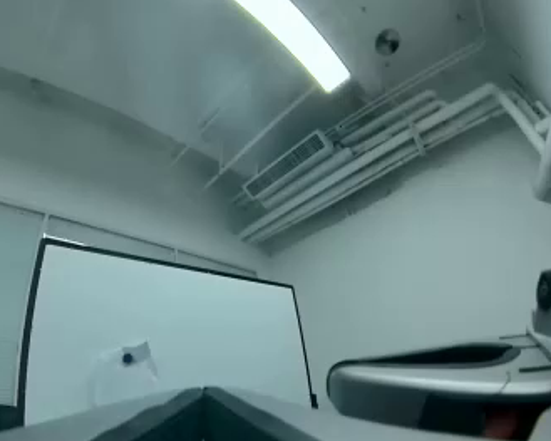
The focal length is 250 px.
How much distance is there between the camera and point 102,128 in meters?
1.915

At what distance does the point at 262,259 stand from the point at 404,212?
154.1 centimetres

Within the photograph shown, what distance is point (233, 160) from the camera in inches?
86.87

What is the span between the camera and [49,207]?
1260mm

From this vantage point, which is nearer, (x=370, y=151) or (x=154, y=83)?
(x=154, y=83)

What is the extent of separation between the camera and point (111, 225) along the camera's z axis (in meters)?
1.598

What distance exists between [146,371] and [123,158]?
197.0 cm

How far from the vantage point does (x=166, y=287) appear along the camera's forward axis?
781mm

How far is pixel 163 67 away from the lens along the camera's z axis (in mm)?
1666

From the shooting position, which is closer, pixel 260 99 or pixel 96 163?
pixel 96 163

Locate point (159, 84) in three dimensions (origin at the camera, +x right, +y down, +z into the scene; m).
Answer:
(-0.828, -1.097, 1.762)

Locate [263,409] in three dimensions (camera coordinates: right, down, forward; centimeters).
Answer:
(-0.1, 6.7, 7.7)

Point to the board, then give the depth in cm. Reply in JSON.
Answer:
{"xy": [166, 334], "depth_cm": 69.5}

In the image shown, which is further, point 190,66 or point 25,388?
point 190,66

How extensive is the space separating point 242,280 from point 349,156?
1.624 metres

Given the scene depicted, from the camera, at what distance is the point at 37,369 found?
364 millimetres

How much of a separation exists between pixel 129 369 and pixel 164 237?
1.537 metres

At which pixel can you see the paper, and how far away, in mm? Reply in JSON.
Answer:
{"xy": [128, 364], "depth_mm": 549}

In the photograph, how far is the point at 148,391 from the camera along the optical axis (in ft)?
1.803
